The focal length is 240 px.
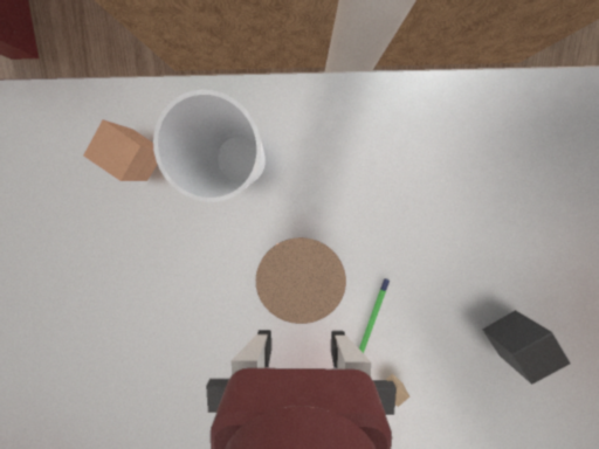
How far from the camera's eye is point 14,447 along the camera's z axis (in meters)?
0.316

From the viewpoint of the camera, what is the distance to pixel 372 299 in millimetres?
273

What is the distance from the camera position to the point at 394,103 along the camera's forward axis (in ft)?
0.772

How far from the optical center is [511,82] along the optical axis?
231 millimetres

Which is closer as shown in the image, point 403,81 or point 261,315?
point 403,81

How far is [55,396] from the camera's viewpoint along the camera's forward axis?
301 millimetres

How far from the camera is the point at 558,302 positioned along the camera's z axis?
0.887 ft

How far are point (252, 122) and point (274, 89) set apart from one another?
0.335 feet

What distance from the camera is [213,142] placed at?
0.224 meters

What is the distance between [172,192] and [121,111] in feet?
0.305

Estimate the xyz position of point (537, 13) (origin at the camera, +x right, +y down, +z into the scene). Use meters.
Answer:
(0.583, -0.517, 0.577)

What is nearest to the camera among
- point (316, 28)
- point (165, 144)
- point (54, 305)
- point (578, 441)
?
point (165, 144)

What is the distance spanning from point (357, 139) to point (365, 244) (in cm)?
11.2

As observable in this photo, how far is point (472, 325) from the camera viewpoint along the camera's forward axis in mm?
277

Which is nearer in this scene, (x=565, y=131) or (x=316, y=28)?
(x=565, y=131)

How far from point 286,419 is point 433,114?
0.274 meters

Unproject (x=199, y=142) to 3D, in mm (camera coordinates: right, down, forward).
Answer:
(-87, -72, 205)
